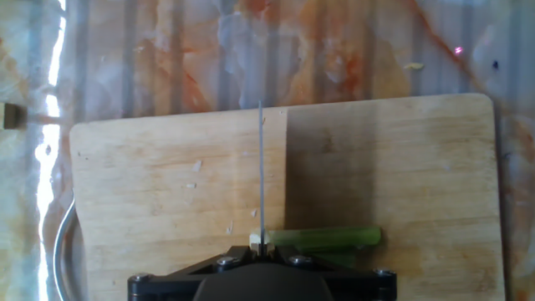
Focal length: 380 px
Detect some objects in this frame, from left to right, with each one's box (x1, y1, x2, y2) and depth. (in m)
wooden cutting board: [70, 94, 505, 300], 0.295 m
green vegetable stalk: [250, 227, 381, 268], 0.289 m

